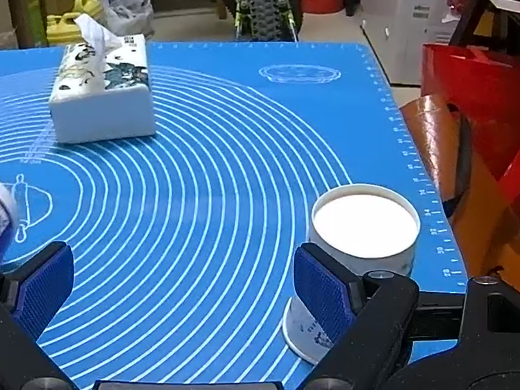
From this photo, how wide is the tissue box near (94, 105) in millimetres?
roughly 86 mm
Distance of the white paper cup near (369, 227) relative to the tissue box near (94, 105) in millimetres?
I'd say 268 mm.
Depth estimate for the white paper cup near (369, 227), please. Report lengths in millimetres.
Close to 197 mm.
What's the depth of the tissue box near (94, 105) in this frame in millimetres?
The tissue box near (94, 105) sits about 401 mm away.
